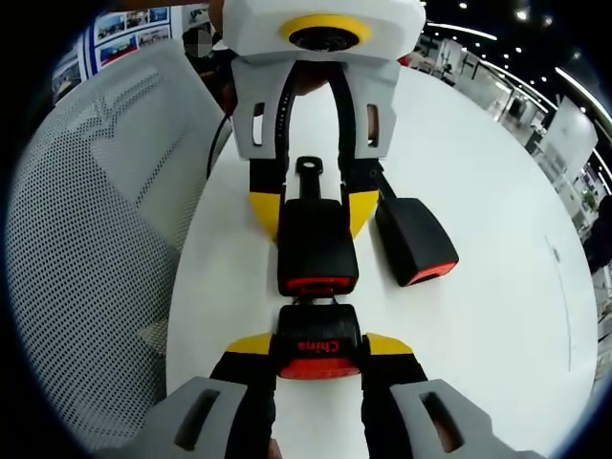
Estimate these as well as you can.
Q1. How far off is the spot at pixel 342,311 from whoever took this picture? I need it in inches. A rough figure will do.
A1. About 5 inches.

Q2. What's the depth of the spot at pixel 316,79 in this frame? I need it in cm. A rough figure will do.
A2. About 11 centimeters.

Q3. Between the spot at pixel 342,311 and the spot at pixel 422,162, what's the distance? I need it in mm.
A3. About 245 millimeters.

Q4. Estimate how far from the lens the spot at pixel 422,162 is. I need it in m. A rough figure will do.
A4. About 0.25 meters.

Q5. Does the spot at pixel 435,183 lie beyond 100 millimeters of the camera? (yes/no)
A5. Yes.

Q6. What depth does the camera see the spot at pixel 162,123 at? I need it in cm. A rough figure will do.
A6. About 16 centimeters.

